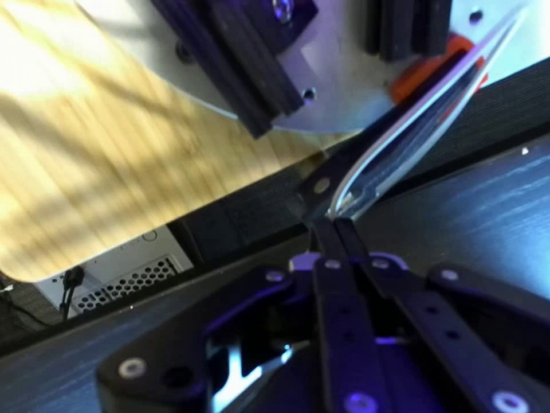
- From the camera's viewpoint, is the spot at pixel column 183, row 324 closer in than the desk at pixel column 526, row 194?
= Yes.
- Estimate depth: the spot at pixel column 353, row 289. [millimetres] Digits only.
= 111
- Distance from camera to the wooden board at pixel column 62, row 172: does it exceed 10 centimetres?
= Yes.
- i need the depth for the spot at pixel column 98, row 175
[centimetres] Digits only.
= 20.3
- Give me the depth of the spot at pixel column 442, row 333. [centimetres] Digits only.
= 9.1
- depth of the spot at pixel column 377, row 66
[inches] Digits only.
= 7.5
